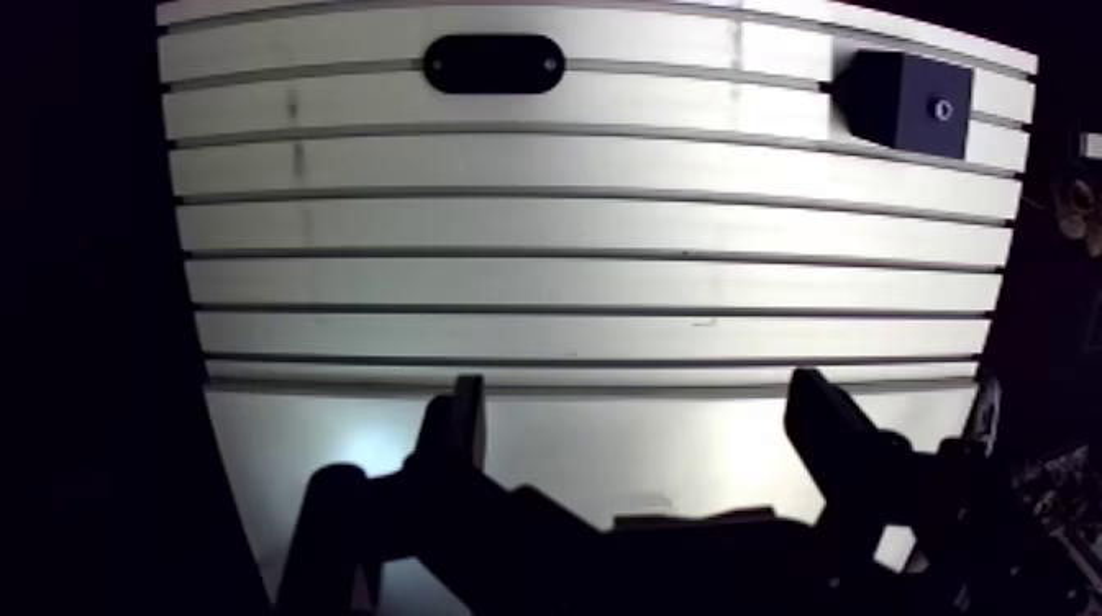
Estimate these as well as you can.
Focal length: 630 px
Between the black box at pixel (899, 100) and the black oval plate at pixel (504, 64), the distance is 0.294 meters.
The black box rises 0.082 meters from the table.
